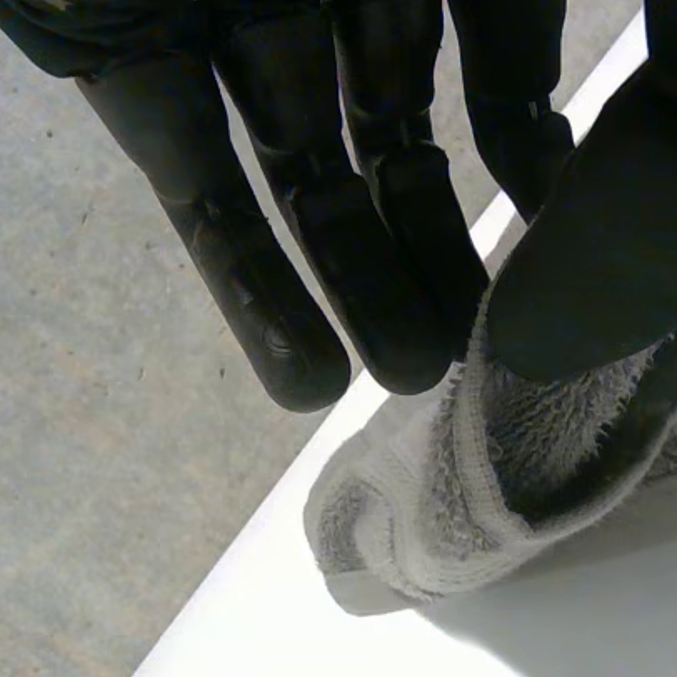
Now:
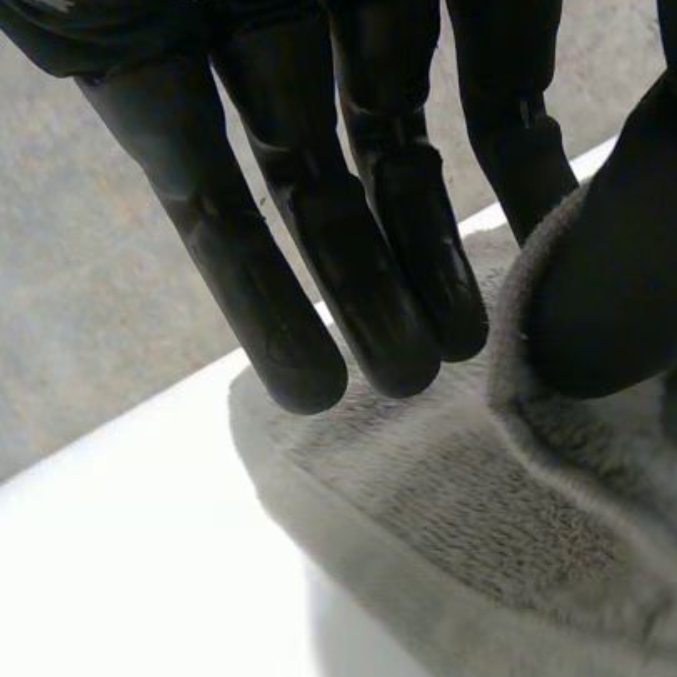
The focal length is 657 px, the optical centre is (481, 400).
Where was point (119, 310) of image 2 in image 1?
[133, 527]
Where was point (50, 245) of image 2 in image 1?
[47, 497]
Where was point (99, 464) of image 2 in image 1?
out of view
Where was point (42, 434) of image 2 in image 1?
[107, 671]
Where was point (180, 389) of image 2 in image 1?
[218, 575]
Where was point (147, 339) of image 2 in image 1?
[168, 542]
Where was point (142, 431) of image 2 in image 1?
[201, 631]
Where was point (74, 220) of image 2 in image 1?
[60, 465]
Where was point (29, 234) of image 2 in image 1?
[24, 495]
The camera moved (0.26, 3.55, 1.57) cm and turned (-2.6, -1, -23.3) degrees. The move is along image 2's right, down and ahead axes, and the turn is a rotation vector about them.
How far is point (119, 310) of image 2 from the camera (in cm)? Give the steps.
In image 1: (133, 527)
Lens distortion: small
Without the rotation = (133, 527) rotated by (2.6, 1, 23.3) degrees = (133, 353)
Shift in y = 353 - 310 = 43 px
Pixels from centre = 353 - 400 = -47 px
Depth = (focal length · move down - pixels from centre · move ahead) / shift = (657 · 3.55 - (-47) · 1.57) / 43 = (2332.35 - (-73.79)) / 43 = 2406.14 / 43 = 56.0 cm
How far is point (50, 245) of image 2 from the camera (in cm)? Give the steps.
In image 1: (47, 497)
Lens distortion: small
Without the rotation = (47, 497) rotated by (2.6, 1, 23.3) degrees = (66, 292)
Shift in y = 292 - 245 = 47 px
Pixels from centre = 292 - 400 = -108 px
Depth = (focal length · move down - pixels from centre · move ahead) / shift = (657 · 3.55 - (-108) · 1.57) / 47 = (2332.35 - (-169.56)) / 47 = 2501.91 / 47 = 53.2 cm
